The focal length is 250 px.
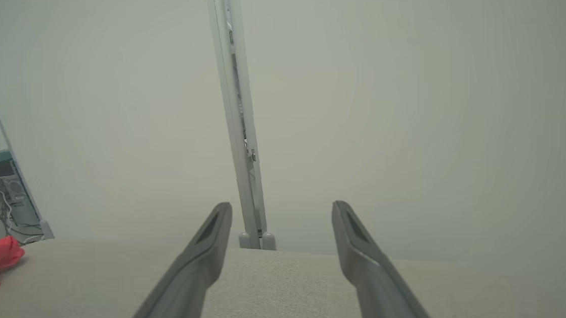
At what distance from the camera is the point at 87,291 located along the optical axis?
340 millimetres

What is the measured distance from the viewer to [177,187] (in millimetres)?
755

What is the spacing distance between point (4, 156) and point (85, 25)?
3.626 feet

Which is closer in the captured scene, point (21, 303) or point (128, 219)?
point (21, 303)

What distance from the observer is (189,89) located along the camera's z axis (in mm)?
662

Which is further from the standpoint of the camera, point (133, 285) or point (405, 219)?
point (405, 219)

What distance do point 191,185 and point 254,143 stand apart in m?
0.24

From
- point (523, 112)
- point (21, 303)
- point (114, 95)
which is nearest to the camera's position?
point (21, 303)

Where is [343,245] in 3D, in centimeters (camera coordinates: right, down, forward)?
(2.2, 3.1, 8.8)

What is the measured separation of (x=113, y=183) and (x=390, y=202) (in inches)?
33.94

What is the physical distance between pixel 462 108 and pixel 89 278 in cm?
74.6

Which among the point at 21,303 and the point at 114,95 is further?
the point at 114,95

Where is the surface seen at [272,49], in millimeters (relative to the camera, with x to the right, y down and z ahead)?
(-25, -246, 589)

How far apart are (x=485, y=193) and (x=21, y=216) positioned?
213.0 centimetres

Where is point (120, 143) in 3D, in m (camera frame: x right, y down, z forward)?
(-0.505, -0.048, 0.768)

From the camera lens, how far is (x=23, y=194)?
127.9 cm

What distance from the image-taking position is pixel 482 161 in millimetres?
521

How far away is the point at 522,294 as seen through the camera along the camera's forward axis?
298mm

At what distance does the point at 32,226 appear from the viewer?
1.35m

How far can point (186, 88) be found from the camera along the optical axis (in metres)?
0.66

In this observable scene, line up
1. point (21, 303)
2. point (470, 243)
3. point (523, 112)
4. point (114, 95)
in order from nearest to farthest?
point (21, 303)
point (523, 112)
point (470, 243)
point (114, 95)

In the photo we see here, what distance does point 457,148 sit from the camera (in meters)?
0.53

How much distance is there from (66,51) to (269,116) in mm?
642
